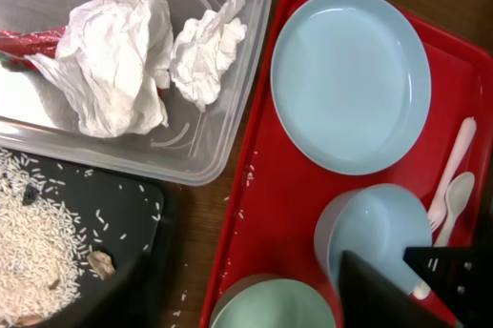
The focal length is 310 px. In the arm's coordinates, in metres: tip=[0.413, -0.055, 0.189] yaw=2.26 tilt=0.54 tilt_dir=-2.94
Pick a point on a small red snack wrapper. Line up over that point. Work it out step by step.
Small red snack wrapper: at (2, 45)
Going straight down, the gripper lands at: (190, 196)
Gap right in the picture: about -0.140 m
Gap up in the picture: about 0.115 m
Picture right, in the arm's axes = (cos(yaw), sin(yaw)) = (cos(2.26), sin(2.26)) = (-0.636, 0.772)
Picture up, in the arm's axes = (-sin(yaw), cos(yaw)) = (-0.772, -0.636)
Move = gap right * picture right + gap up * picture up = -0.140 * (-0.636, 0.772) + 0.115 * (-0.772, -0.636) = (0.000, -0.181) m
Target = tip + move = (0.413, -0.055) + (0.000, -0.181) = (0.413, -0.236) m
Length of the move = sqrt(0.000^2 + (-0.181)^2) = 0.181 m
Lined up before the move (within 0.02 m)? 0.181 >= 0.02, so no
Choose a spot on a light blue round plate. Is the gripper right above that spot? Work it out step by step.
Light blue round plate: at (351, 76)
Going straight down, the gripper lands at: (190, 196)
Gap right in the picture: about 0.166 m
Gap up in the picture: about 0.123 m
Picture right, in the arm's axes = (cos(yaw), sin(yaw)) = (cos(2.26), sin(2.26)) = (-0.636, 0.772)
Picture up, in the arm's axes = (-sin(yaw), cos(yaw)) = (-0.772, -0.636)
Move = gap right * picture right + gap up * picture up = 0.166 * (-0.636, 0.772) + 0.123 * (-0.772, -0.636) = (-0.201, 0.050) m
Target = tip + move = (0.413, -0.055) + (-0.201, 0.050) = (0.212, -0.005) m
Length of the move = sqrt((-0.201)^2 + 0.050^2) = 0.207 m
Lined up (within 0.02 m)? 0.207 >= 0.02, so no
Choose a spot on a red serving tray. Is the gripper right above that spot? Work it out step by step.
Red serving tray: at (281, 200)
Going straight down, the gripper lands at: (190, 196)
Gap right in the picture: about 0.090 m
Gap up in the picture: about -0.007 m
Picture right, in the arm's axes = (cos(yaw), sin(yaw)) = (cos(2.26), sin(2.26)) = (-0.636, 0.772)
Picture up, in the arm's axes = (-sin(yaw), cos(yaw)) = (-0.772, -0.636)
Move = gap right * picture right + gap up * picture up = 0.090 * (-0.636, 0.772) + (-0.007) * (-0.772, -0.636) = (-0.052, 0.074) m
Target = tip + move = (0.413, -0.055) + (-0.052, 0.074) = (0.361, 0.019) m
Length of the move = sqrt((-0.052)^2 + 0.074^2) = 0.090 m
Lined up (within 0.02 m)? 0.090 >= 0.02, so no
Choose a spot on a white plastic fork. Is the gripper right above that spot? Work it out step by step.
White plastic fork: at (436, 214)
Going straight down, the gripper lands at: (190, 196)
Gap right in the picture: about 0.276 m
Gap up in the picture: about -0.025 m
Picture right, in the arm's axes = (cos(yaw), sin(yaw)) = (cos(2.26), sin(2.26)) = (-0.636, 0.772)
Picture up, in the arm's axes = (-sin(yaw), cos(yaw)) = (-0.772, -0.636)
Move = gap right * picture right + gap up * picture up = 0.276 * (-0.636, 0.772) + (-0.025) * (-0.772, -0.636) = (-0.156, 0.229) m
Target = tip + move = (0.413, -0.055) + (-0.156, 0.229) = (0.257, 0.174) m
Length of the move = sqrt((-0.156)^2 + 0.229^2) = 0.277 m
Lined up (within 0.02 m)? 0.277 >= 0.02, so no
